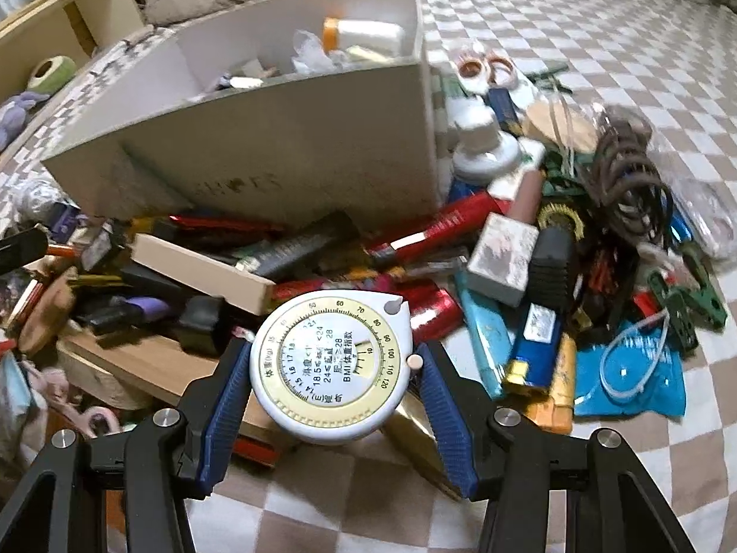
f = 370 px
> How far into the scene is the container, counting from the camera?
7.6 inches
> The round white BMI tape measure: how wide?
2.0 inches
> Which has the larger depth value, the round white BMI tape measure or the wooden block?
the wooden block
